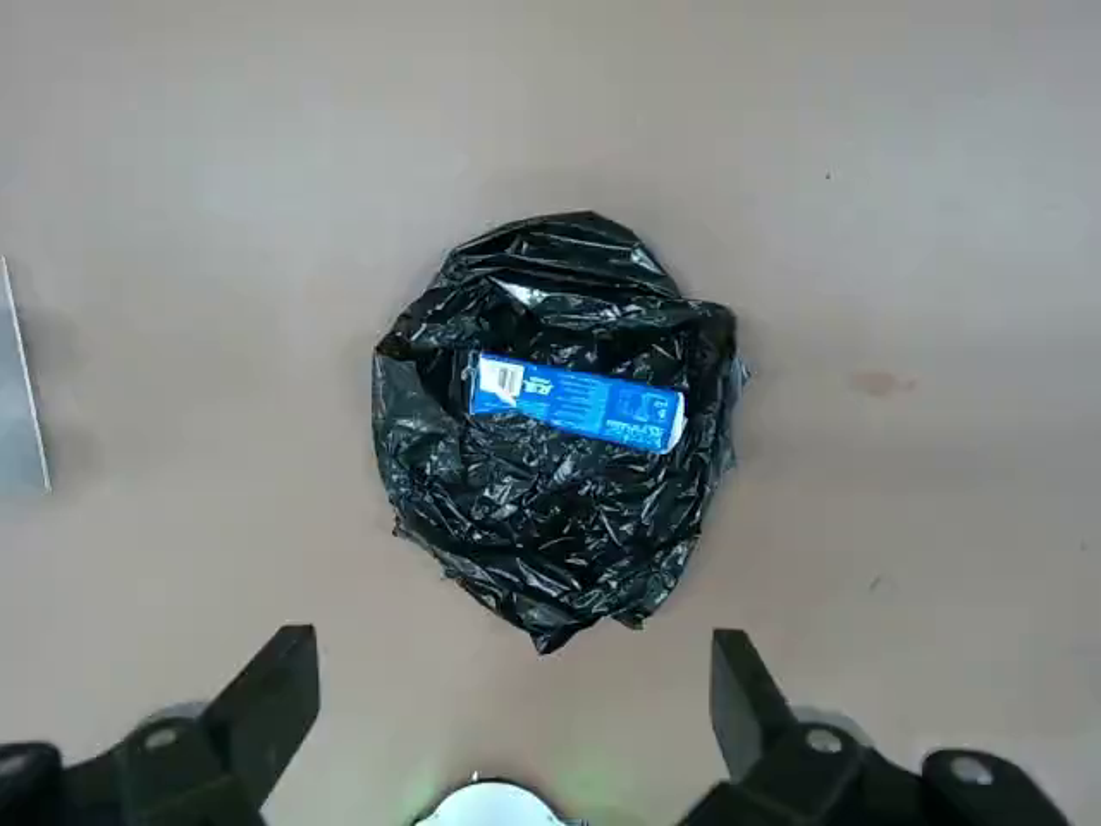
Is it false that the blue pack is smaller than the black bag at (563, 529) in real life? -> no
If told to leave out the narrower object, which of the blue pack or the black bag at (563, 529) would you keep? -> the black bag
